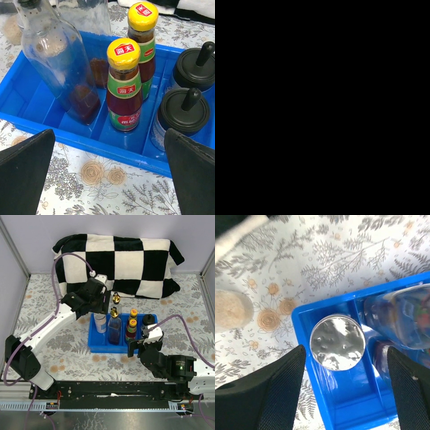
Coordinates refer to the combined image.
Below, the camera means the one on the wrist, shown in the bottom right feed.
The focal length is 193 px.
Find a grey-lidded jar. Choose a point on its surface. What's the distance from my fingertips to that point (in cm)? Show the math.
Where the fingertips would meet: at (346, 348), depth ≈ 14.9 cm
Grey-lidded jar: at (337, 342), depth ≈ 19.4 cm
Ahead = object depth - fingertip depth = 19.4 - 14.9 = 4.5 cm
Right of the fingertips ≈ -1.0 cm
Down from the fingertips ≈ -0.1 cm
Distance = √(ahead² + right² + down²) = √(4.5² + (-1.0)² + (-0.1)²) = 4.6 cm
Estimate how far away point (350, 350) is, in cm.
19.5
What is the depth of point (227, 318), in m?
0.265
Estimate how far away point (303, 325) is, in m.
0.266
